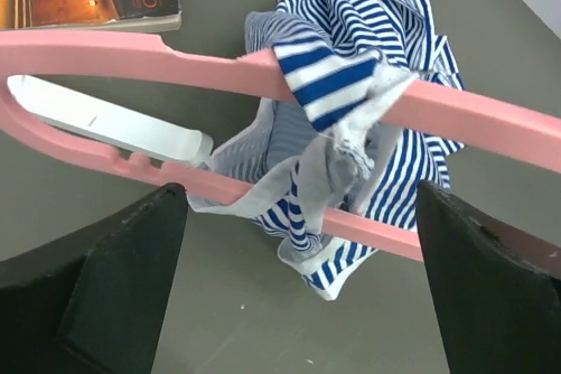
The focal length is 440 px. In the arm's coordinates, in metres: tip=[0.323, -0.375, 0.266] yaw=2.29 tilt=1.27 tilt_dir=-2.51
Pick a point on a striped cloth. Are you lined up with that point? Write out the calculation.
Striped cloth: at (351, 35)
Where the gripper would land if lowered vertically: (226, 265)
Gap right in the image ~ 0.097 m
Gap up in the image ~ 0.205 m
Image right, in the arm's axes = (cos(yaw), sin(yaw)) = (cos(2.29), sin(2.29)) = (-0.659, 0.752)
Image up, in the arm's axes = (-sin(yaw), cos(yaw)) = (-0.752, -0.659)
Move = gap right * image right + gap up * image up = 0.097 * (-0.659, 0.752) + 0.205 * (-0.752, -0.659) = (-0.218, -0.062) m
New position = tip + move = (0.323, -0.375) + (-0.218, -0.062) = (0.105, -0.437) m
Length of the move = sqrt((-0.218)**2 + (-0.062)**2) = 0.227 m
Lined up (within 0.02 m)? 0.227 >= 0.02, so no
